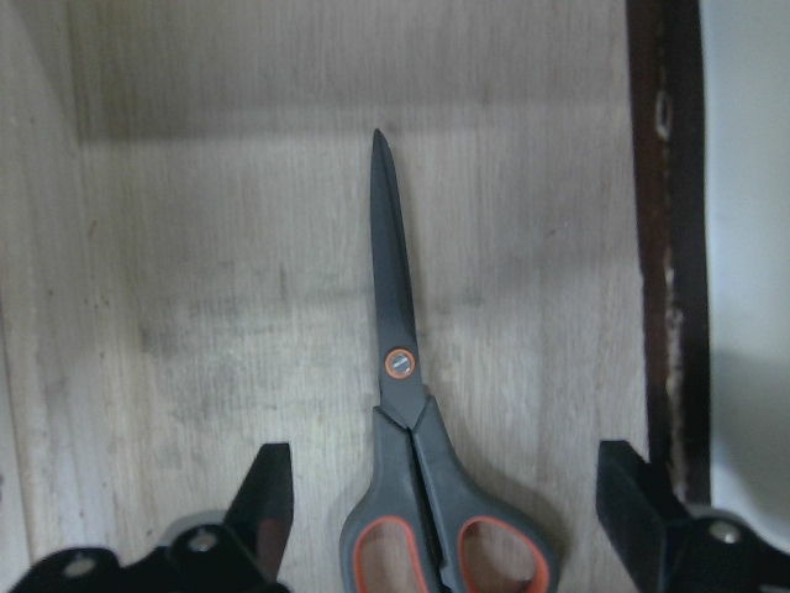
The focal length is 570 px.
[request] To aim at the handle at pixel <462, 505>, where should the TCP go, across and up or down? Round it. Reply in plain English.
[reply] The lateral and vertical move bringing the gripper in line with the handle at pixel <462, 505> is 0.01 m right and 0.02 m down.
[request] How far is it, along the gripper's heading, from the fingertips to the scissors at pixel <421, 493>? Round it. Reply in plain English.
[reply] Measured along the approach axis, the fingertips are short of the scissors at pixel <421, 493> by 0.05 m.
